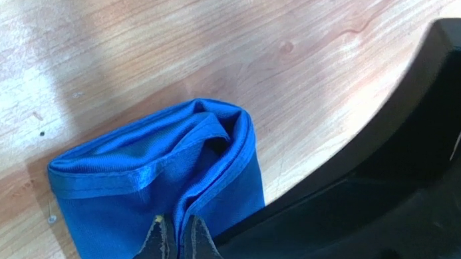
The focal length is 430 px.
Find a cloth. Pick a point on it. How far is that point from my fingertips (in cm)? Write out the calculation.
Where the fingertips would meet: pixel (180, 228), depth ≈ 14.9 cm
Cloth: pixel (172, 166), depth ≈ 14.8 cm
Ahead = object depth - fingertip depth = 14.8 - 14.9 = -0.1 cm
Right of the fingertips ≈ -0.3 cm
Down from the fingertips ≈ -2.1 cm
Total distance = sqrt(ahead^2 + right^2 + down^2) = sqrt((-0.1)^2 + (-0.3)^2 + (-2.1)^2) = 2.1 cm
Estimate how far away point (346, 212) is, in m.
0.148
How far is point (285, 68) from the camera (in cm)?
21.0
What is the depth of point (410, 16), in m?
0.266
